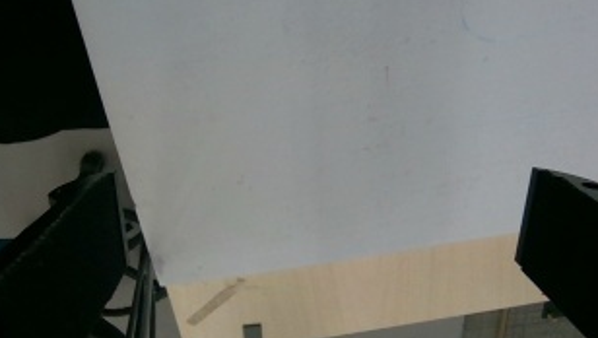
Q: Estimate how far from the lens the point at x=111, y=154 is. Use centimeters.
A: 94.7 cm.
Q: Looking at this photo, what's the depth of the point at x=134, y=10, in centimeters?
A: 31.2 cm.
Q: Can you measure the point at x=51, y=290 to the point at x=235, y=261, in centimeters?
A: 35.2 cm.
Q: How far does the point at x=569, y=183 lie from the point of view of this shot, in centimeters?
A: 8.5 cm.
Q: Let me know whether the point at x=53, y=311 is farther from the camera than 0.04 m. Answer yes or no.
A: Yes.
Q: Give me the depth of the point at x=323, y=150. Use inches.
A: 14.9 in.
